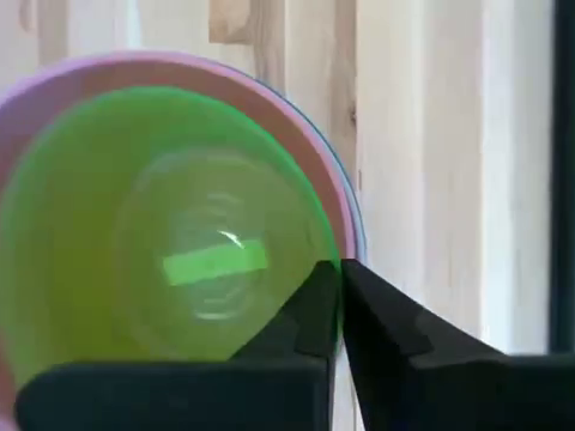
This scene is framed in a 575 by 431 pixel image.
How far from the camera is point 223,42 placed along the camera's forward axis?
0.228 meters

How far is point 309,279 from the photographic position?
0.088m

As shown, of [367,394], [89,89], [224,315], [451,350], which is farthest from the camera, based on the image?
[224,315]

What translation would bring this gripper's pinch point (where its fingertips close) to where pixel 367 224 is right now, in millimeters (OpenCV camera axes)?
(36, -13, 135)

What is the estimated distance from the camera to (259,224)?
0.499 ft

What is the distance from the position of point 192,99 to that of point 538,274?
0.259m

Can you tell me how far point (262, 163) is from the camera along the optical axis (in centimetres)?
14.3

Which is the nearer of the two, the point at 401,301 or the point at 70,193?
the point at 401,301

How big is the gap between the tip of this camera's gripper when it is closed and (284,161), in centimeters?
5.1

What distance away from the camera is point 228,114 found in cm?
13.6

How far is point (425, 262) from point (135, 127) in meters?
0.193

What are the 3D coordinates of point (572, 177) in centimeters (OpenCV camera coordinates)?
(19.5, -2.6, 25.4)

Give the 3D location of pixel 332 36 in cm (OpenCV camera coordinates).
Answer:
(2.8, -11.1, 23.7)

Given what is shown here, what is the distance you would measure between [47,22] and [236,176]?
0.158 meters

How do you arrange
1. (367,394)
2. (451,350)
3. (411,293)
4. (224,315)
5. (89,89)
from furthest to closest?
(411,293)
(224,315)
(89,89)
(367,394)
(451,350)

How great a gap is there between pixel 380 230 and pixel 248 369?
221mm

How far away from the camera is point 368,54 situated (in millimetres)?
241

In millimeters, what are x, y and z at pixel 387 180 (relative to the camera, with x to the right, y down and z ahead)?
(64, -23, 245)

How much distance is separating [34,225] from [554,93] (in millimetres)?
316

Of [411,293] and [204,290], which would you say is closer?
[204,290]

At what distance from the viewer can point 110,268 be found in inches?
6.09

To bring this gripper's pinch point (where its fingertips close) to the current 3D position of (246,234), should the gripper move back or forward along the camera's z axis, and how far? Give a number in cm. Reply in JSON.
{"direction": "forward", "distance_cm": 4.6}

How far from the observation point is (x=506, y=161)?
257 millimetres

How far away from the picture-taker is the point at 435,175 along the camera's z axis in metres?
0.250

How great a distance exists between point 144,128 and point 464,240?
0.210 m

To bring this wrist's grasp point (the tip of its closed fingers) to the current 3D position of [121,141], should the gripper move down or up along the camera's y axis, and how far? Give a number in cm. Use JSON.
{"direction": "up", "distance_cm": 4.5}

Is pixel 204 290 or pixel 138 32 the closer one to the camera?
pixel 204 290
